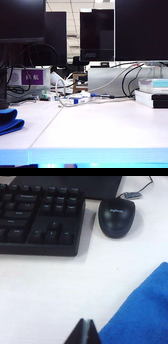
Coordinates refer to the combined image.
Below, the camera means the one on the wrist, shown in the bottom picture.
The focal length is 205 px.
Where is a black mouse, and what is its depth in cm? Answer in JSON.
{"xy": [116, 216], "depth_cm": 31.8}
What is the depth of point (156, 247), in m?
0.31
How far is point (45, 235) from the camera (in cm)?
27.8
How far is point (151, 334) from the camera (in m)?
0.18
